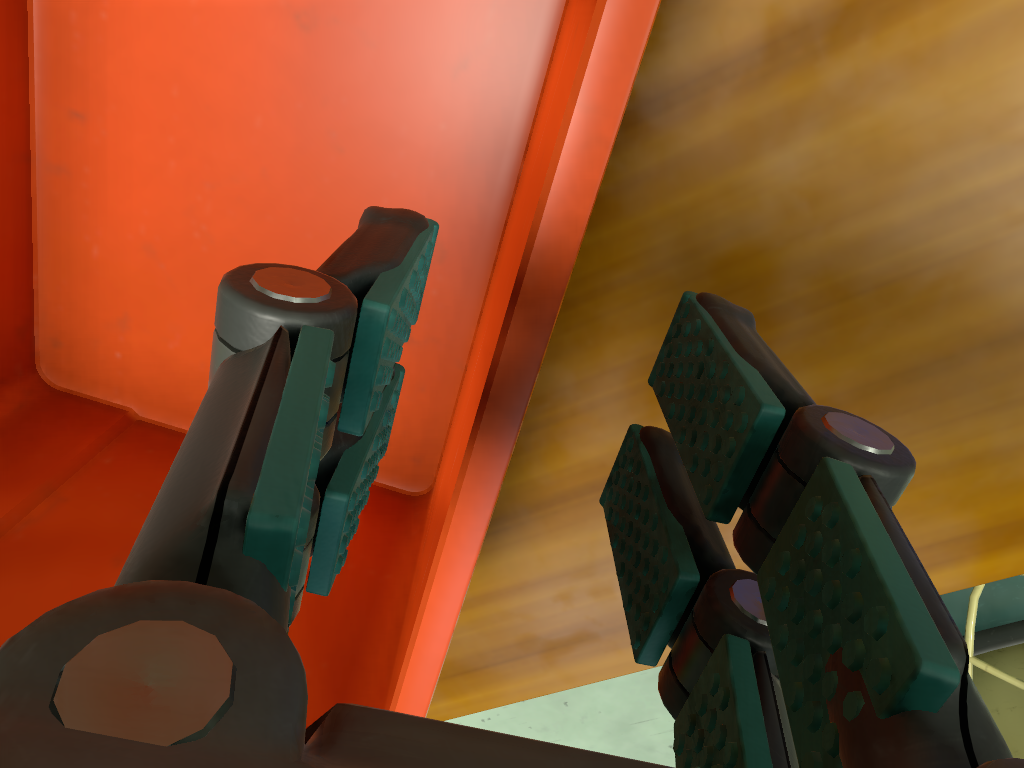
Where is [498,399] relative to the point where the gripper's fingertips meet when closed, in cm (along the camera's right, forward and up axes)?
(-0.6, 2.9, 0.2)

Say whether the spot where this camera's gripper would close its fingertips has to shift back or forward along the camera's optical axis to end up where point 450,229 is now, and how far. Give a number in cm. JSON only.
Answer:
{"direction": "forward", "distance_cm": 15.8}

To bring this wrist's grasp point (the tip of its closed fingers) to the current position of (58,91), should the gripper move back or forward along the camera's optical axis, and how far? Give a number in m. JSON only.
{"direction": "forward", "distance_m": 0.153}

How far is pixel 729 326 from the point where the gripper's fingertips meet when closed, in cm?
3.8

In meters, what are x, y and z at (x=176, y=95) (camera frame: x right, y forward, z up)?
(-0.129, 0.277, 0.111)

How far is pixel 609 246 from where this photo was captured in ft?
0.938

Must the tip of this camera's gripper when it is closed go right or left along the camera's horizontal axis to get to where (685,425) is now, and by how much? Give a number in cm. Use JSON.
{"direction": "right", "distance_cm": 2.6}

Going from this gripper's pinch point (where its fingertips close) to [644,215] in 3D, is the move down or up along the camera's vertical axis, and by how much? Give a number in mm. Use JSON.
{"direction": "up", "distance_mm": 71}

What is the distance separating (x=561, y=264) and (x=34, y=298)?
0.928ft

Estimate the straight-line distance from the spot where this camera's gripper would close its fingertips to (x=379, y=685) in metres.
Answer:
0.164

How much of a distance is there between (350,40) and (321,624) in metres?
0.216

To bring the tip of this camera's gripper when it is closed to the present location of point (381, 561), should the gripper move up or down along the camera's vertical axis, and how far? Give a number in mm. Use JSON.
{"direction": "down", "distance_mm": 69}

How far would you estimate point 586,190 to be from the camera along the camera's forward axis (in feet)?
0.449

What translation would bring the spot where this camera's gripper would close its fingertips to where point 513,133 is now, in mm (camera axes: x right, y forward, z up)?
(-2, 140, 99)

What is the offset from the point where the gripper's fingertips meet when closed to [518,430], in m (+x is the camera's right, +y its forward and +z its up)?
(-0.001, 0.032, -0.005)

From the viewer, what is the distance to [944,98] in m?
0.251

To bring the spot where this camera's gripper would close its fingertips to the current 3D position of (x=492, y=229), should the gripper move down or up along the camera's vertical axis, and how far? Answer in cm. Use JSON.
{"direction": "up", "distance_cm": 6.6}

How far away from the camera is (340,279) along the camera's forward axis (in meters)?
0.094

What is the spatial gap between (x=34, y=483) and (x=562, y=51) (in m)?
0.261

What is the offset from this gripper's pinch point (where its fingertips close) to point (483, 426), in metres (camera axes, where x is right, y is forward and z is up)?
(-0.009, 0.032, -0.004)
